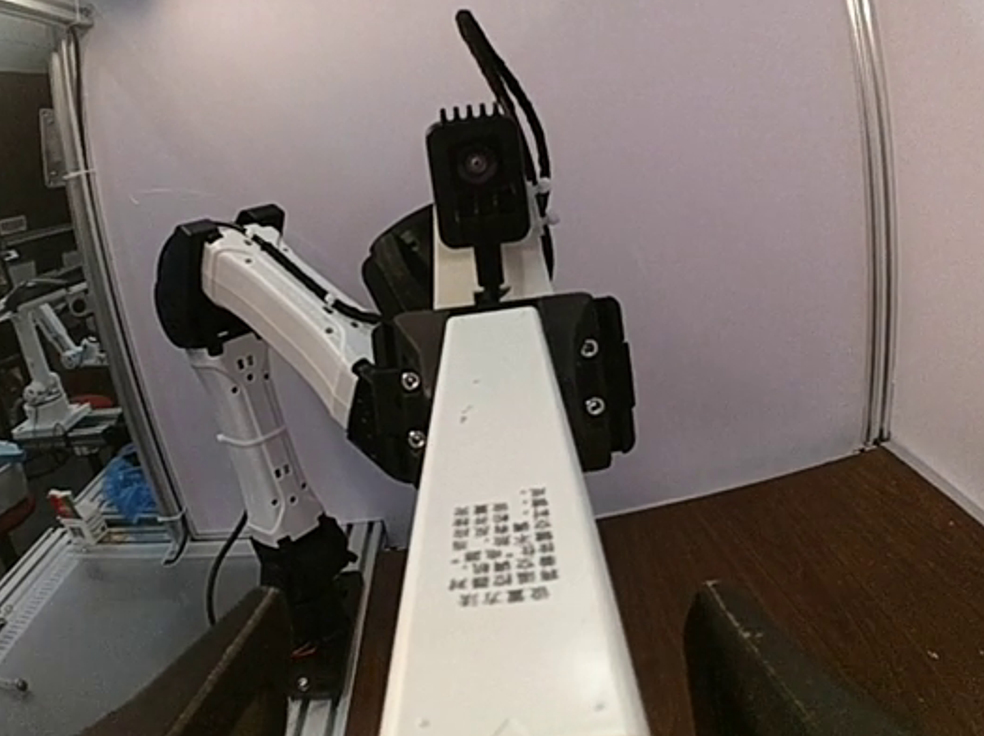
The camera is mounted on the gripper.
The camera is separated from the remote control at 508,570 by 3in.
